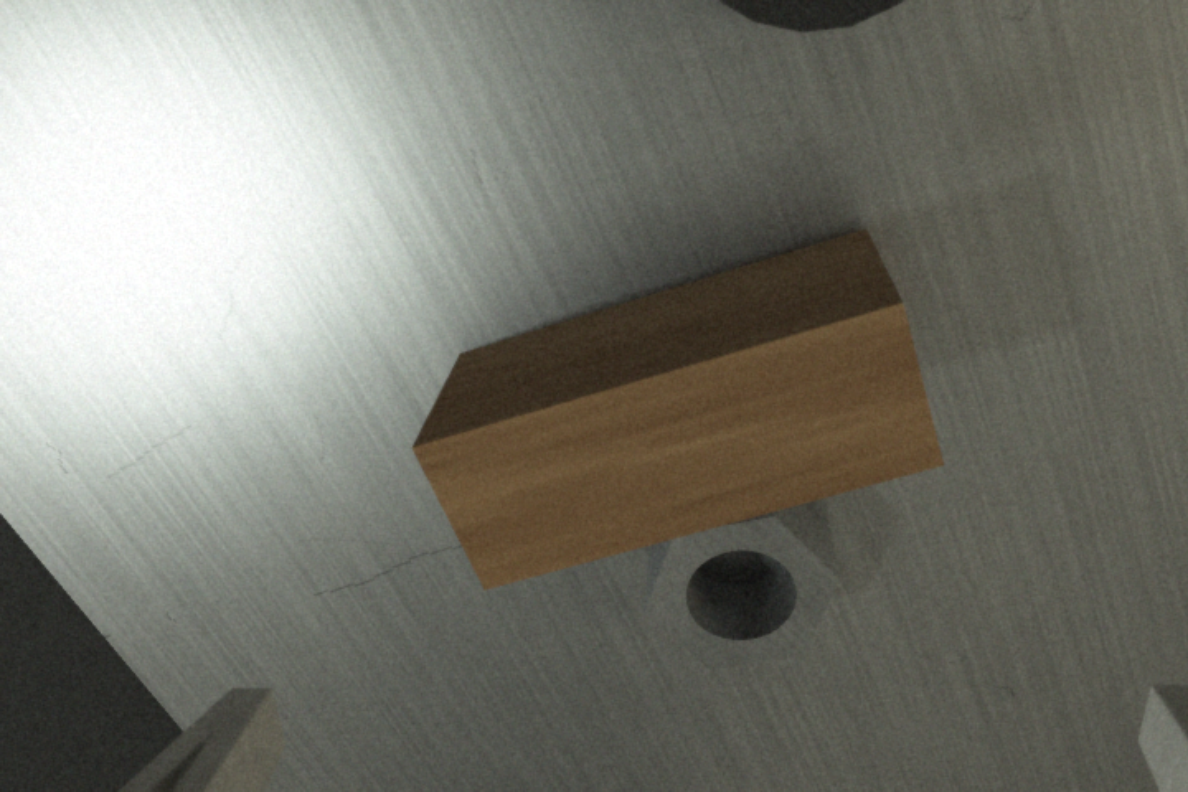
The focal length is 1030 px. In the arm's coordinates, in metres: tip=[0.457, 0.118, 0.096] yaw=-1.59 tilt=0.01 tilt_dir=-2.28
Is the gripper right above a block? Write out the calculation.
Block: at (680, 413)
Spot straight below the gripper: (705, 394)
Error right in the image ≈ -0.004 m
Error up in the image ≈ -0.003 m
Image right, in the arm's axes = (cos(yaw), sin(yaw)) = (cos(-1.59), sin(-1.59)) = (-0.019, -1.000)
Image up, in the arm's axes = (-sin(yaw), cos(yaw)) = (1.000, -0.019)
Move = error right × image right + error up × image up = -0.004 × (-0.019, -1.000) + (-0.003) × (1.000, -0.019) = (-0.003, 0.004) m
Target = tip + move = (0.457, 0.118) + (-0.003, 0.004) = (0.454, 0.122) m
Length of the move = √((-0.003)² + 0.004²) = 0.005 m
Lined up (within 0.02 m)? 0.005 < 0.02, so yes
